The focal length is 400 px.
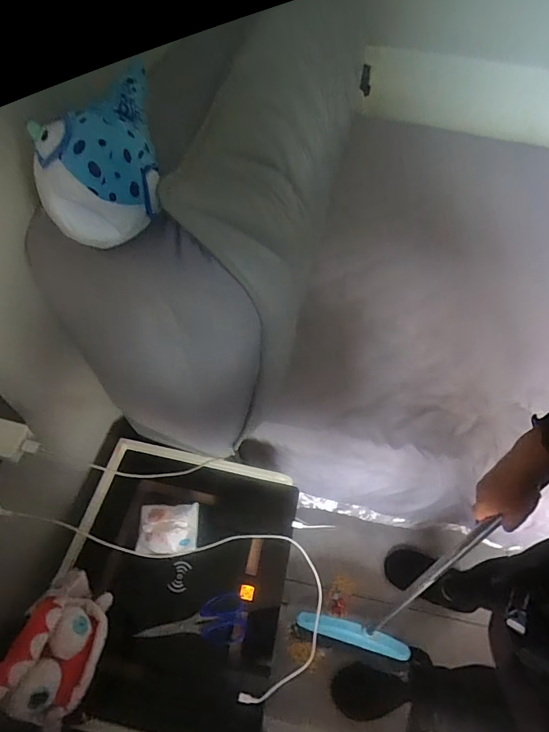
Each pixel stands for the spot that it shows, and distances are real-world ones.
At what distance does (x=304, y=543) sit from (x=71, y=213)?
3.408 feet

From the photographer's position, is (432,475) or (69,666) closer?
(69,666)

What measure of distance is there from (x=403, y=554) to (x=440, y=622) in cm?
17.9

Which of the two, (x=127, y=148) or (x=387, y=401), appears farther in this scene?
(x=387, y=401)

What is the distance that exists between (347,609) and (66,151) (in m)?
1.184

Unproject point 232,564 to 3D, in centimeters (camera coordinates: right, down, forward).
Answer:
(-8.8, 41.8, 84.8)

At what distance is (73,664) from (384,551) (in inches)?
34.20

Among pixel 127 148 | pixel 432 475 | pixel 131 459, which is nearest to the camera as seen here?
pixel 127 148

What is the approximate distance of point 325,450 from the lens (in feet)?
3.150

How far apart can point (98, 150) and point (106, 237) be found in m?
0.087

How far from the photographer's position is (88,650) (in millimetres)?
552

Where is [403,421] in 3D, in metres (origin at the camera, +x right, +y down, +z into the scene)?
(0.323, 0.139, 1.011)

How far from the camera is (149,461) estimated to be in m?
0.848

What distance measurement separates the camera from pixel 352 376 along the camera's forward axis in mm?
1180

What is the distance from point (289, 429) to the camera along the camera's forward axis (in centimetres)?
94.0

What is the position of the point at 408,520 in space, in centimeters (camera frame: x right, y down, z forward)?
(36.5, 42.2, 109.6)

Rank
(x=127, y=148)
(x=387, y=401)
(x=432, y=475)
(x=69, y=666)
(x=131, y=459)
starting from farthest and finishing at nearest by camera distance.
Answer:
(x=387, y=401), (x=432, y=475), (x=131, y=459), (x=69, y=666), (x=127, y=148)

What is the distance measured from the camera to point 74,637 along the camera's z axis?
1.770ft

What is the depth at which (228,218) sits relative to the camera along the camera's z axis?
0.455 meters

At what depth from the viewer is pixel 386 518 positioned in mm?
1127

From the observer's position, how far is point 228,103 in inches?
27.25

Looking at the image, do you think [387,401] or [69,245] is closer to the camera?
[69,245]

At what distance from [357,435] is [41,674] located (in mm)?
705
